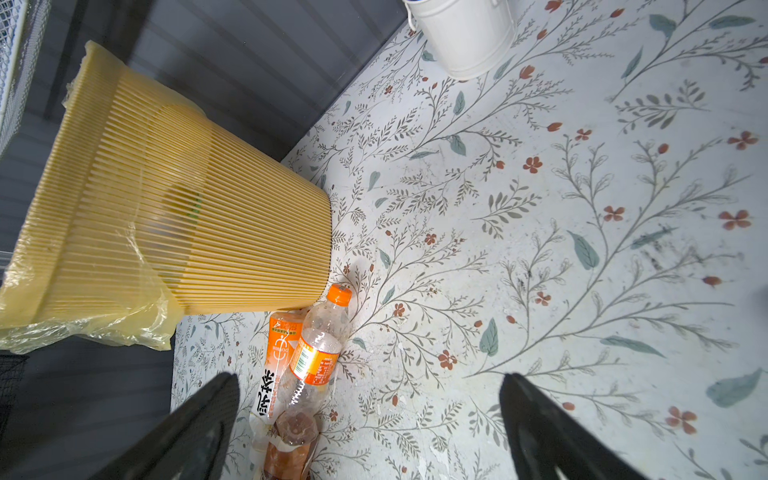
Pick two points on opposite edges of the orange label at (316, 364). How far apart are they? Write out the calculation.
Actual span ≈ 5.2 cm
Edges: (294, 355), (332, 371)
Apparent span = sqrt((332 - 294)^2 + (371 - 355)^2) = 41 px
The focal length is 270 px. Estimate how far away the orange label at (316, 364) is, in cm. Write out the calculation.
Distance = focal length * actual span / apparent span = 270 * 5.2 / 41 = 34.2 cm
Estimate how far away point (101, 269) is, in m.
0.213
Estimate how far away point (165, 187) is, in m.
0.249
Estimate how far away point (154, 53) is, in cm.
40.8
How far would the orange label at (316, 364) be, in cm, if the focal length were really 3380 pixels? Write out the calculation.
Distance = focal length * actual span / apparent span = 3380 * 5.2 / 41 = 428.7 cm
